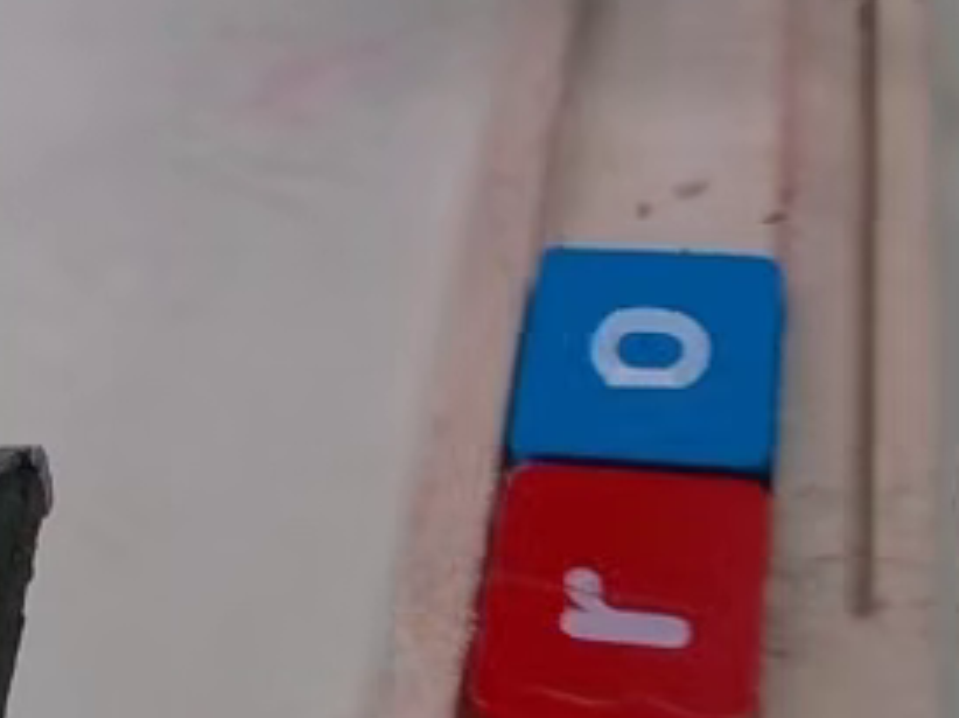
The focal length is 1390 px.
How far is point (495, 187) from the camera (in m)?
0.197
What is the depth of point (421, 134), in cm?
20.6
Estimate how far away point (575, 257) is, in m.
0.180
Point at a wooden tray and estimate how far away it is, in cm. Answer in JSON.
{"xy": [719, 57], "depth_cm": 20.4}
